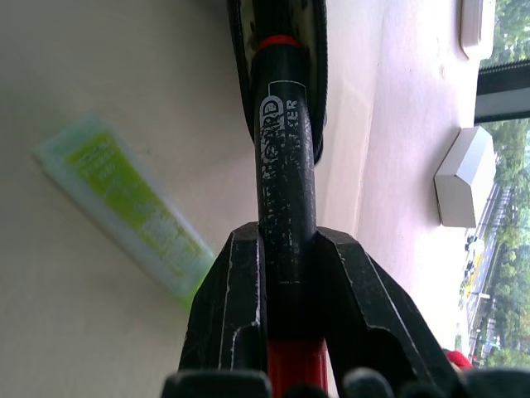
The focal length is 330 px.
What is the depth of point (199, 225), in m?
0.148
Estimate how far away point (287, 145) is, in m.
0.095
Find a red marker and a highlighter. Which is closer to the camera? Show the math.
Red marker: pixel (283, 177), depth ~ 9.2 cm
Highlighter: pixel (125, 203), depth ~ 12.6 cm
Comparison: 9.2 < 12.6
Closer to the camera: red marker
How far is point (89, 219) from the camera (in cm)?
11.8
